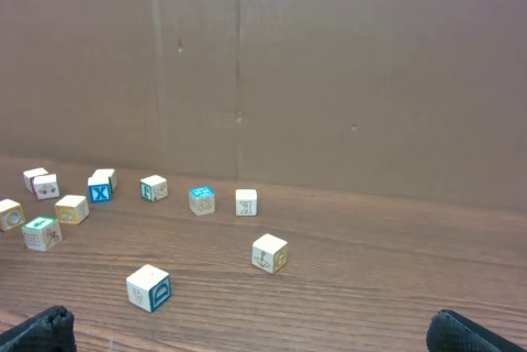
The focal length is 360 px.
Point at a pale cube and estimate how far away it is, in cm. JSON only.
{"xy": [41, 232], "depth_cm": 42.3}
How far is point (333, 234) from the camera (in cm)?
48.8
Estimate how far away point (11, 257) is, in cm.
42.2
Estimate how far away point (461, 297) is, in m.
0.380
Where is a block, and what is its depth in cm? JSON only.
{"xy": [148, 286], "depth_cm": 33.9}
